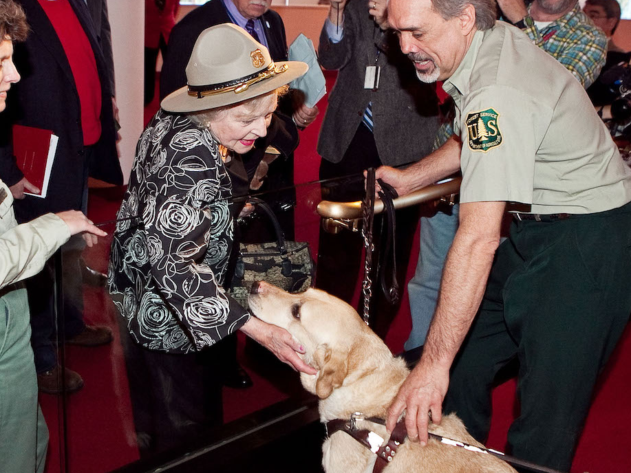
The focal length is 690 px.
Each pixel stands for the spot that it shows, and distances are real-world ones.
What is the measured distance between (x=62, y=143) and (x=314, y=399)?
170 cm

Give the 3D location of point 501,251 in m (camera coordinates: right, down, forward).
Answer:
(0.67, 0.05, 2.51)

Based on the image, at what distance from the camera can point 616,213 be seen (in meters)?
2.15

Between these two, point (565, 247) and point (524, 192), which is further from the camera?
point (565, 247)

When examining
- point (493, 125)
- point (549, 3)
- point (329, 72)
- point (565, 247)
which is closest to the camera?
point (493, 125)

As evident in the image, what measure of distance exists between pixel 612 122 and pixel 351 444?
2661mm

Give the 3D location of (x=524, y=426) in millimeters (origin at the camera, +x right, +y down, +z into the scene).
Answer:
(670, 609, 2272)

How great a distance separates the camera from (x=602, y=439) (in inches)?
128

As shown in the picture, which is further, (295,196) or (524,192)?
(295,196)

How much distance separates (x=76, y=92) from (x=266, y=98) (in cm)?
164

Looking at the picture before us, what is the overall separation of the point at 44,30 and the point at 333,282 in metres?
1.82

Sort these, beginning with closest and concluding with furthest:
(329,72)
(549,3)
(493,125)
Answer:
(493,125)
(549,3)
(329,72)

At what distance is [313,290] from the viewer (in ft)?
7.44

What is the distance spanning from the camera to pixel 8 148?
114 inches

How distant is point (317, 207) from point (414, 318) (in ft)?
3.18

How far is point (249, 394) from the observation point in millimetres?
2609

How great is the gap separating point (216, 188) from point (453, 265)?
26.4 inches

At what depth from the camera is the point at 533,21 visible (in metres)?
3.11

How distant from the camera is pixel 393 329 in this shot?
10.5 ft

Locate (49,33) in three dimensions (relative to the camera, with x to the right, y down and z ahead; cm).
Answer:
(-126, -97, 316)

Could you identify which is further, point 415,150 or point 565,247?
point 415,150

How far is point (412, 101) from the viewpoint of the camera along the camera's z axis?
3.45 meters

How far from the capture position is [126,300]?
6.68 feet
